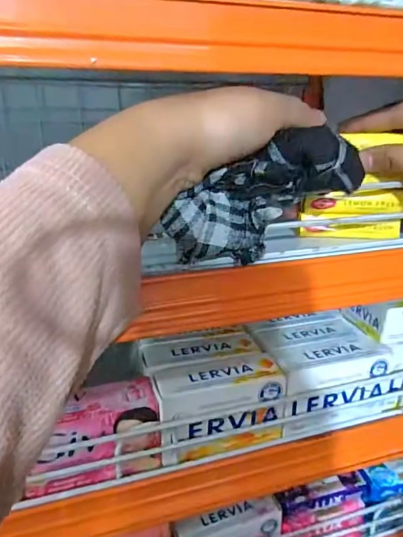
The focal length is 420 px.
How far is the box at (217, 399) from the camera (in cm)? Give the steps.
Edges: (159, 417), (286, 394)
Physical span: about 9.7 cm
Apparent span = sqrt((286 - 159)^2 + (417 - 394)^2) = 129 px
Depth = focal length * physical span / apparent span = 420 * 9.7 / 129 = 31.6 cm
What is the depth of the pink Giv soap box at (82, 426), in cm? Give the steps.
Edges: (138, 378), (51, 494)
Physical span: about 10.2 cm
Apparent span = sqrt((138 - 51)^2 + (494 - 378)^2) = 145 px
Depth = focal length * physical span / apparent span = 420 * 10.2 / 145 = 29.5 cm
